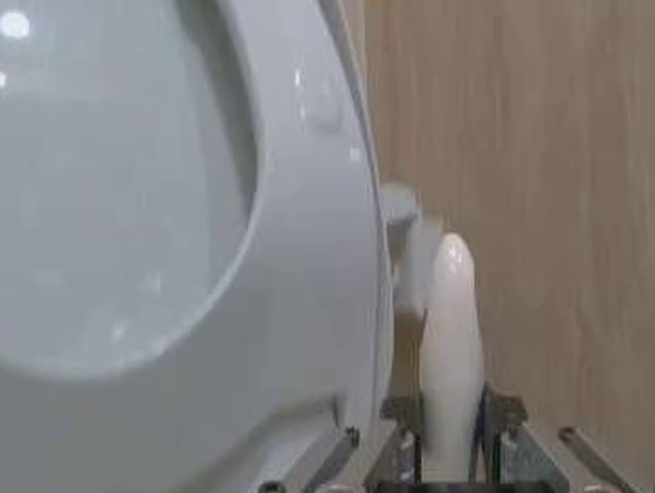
<question>Seen from the camera, which is farther off, the spot at pixel [294, 2] or the toilet brush at [451, 338]? Format: JSON</question>
<answer>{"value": "spot at pixel [294, 2]"}</answer>
<question>How much distance separates the camera from the spot at pixel [617, 232]? Use centimeters. Format: JSON</question>
<answer>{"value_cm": 57.7}</answer>
<question>How much more remote from the camera is the spot at pixel [597, 119] than the spot at pixel [301, 39]? Use centimeters. Format: JSON</question>
<answer>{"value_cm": 15.2}</answer>
<question>Which one is farther, camera-wise: the spot at pixel [387, 216] or the spot at pixel [650, 90]? Format: JSON</question>
<answer>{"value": "spot at pixel [387, 216]"}</answer>
<question>How far back from the lens is the spot at pixel [84, 212]? Use centimeters. Format: JSON</question>
<answer>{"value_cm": 40.5}</answer>
